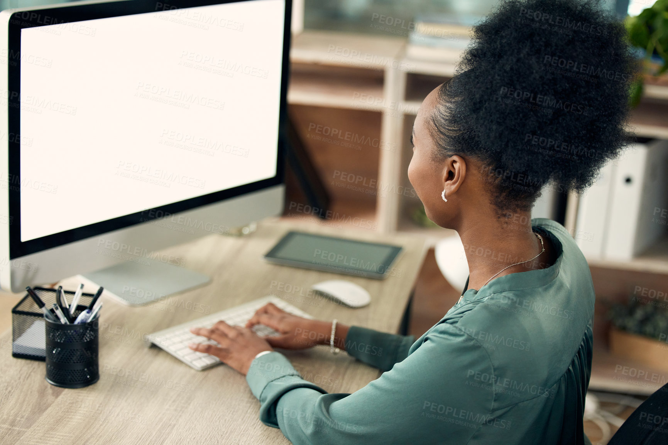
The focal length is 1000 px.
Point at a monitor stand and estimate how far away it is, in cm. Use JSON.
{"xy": [145, 281], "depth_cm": 176.1}
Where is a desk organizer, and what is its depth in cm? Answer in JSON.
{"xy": [34, 323], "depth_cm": 149.3}
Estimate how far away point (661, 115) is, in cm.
239.8
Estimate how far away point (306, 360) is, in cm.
157.4
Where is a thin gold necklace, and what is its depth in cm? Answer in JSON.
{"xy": [515, 264], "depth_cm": 135.2}
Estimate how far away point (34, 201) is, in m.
1.506
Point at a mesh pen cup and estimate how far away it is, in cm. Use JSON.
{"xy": [72, 353], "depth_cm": 142.8}
